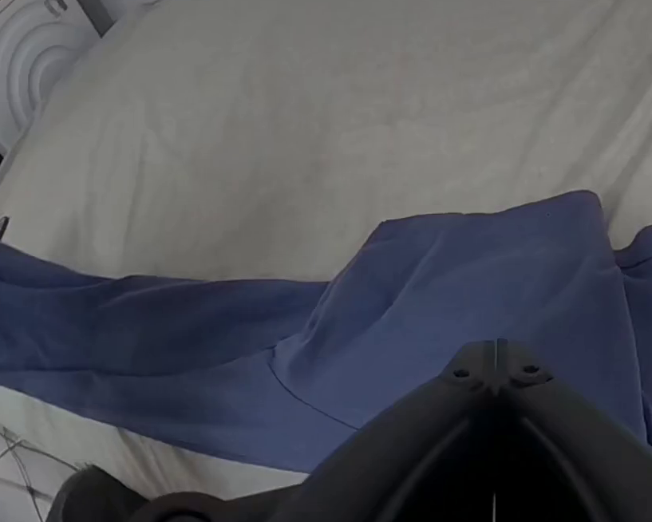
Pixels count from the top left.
Query: Depth to the point at (326, 375), please. Reply in plain English.
Result: Approximately 28.4 cm.
Query: The point at (326, 375) from the point at (651, 190), distance? Reply in plain English.
Result: My estimate is 24.8 cm.
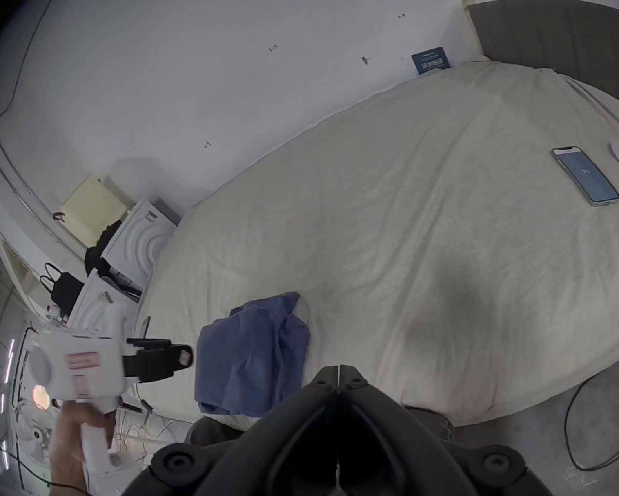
Query: Depth to the point at (407, 230), please. Reply in plain English.
Result: Approximately 32.5 cm.
Query: The point at (407, 230) from the point at (231, 207), distance? Reply in plain English.
Result: My estimate is 72.3 cm.
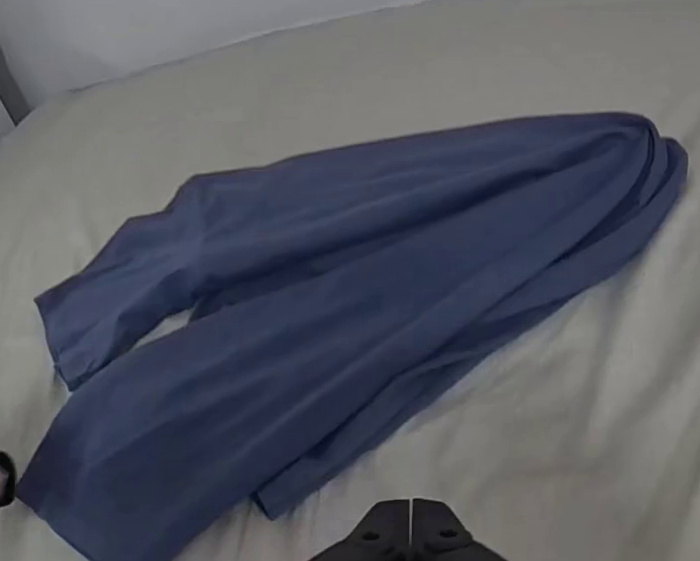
Query: Depth to the point at (32, 4), please. Reply in plain English.
Result: Approximately 115.7 cm.
Query: The point at (565, 410) from the point at (19, 33), distance? Reply in plain English.
Result: My estimate is 171.2 cm.
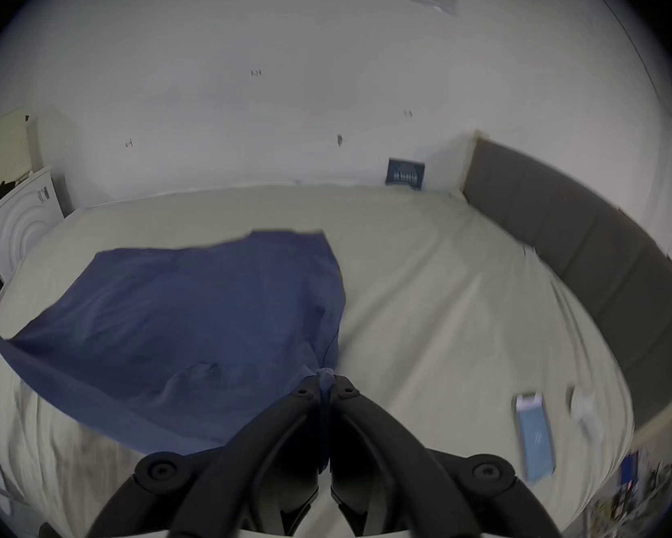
Query: Depth to the point at (384, 348), please. Reply in plain English.
Result: Approximately 30.9 cm.
Query: The point at (128, 217) from the point at (434, 301), distance? Reply in plain English.
Result: My estimate is 96.3 cm.
